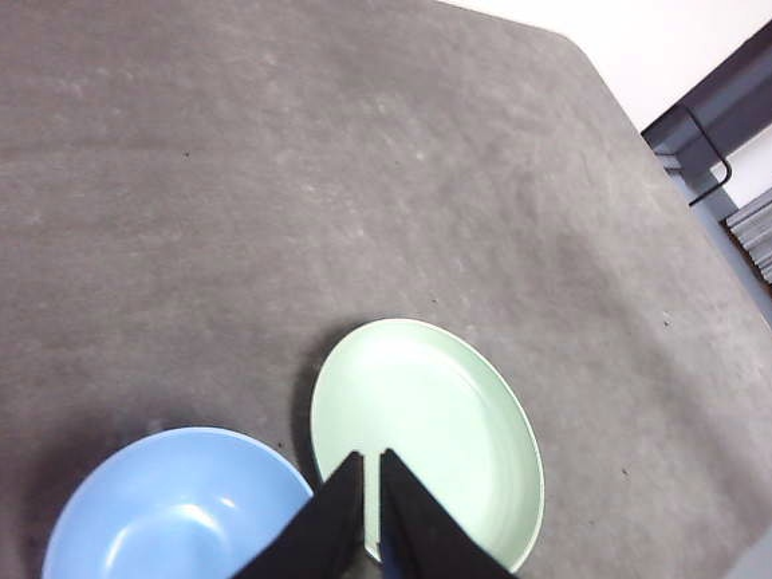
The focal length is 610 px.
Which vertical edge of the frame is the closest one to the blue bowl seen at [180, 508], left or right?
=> Left.
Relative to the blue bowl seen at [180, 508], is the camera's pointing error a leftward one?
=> No.
